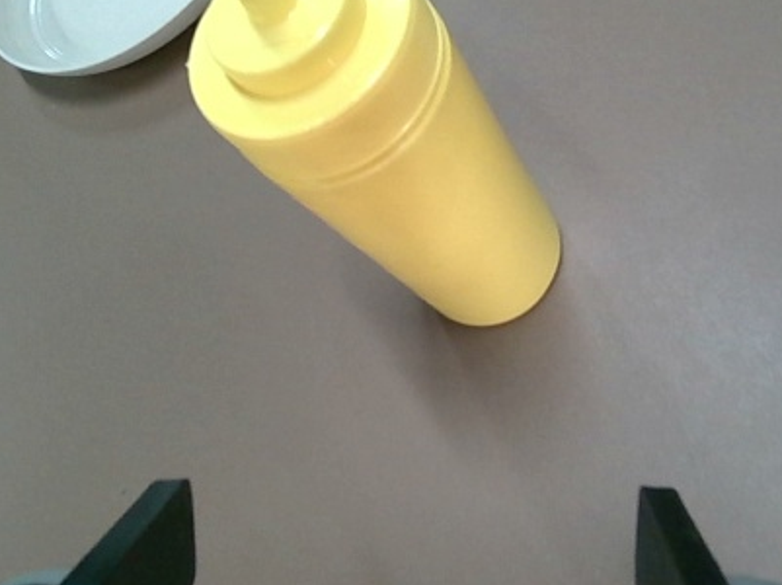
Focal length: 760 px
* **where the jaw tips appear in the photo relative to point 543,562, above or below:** above
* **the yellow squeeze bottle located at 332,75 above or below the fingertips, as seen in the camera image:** above
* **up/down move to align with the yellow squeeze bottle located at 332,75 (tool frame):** 4 in up
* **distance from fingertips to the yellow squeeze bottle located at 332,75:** 4 in
